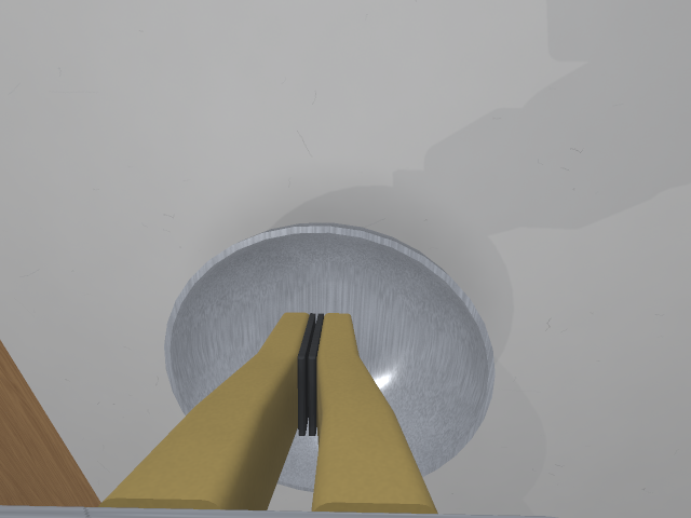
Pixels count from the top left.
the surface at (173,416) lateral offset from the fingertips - Left by 12.0 cm
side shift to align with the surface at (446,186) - Right by 6.3 cm
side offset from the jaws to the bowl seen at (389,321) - Right by 3.6 cm
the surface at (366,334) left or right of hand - Right
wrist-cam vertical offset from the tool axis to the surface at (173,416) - Down by 11.7 cm
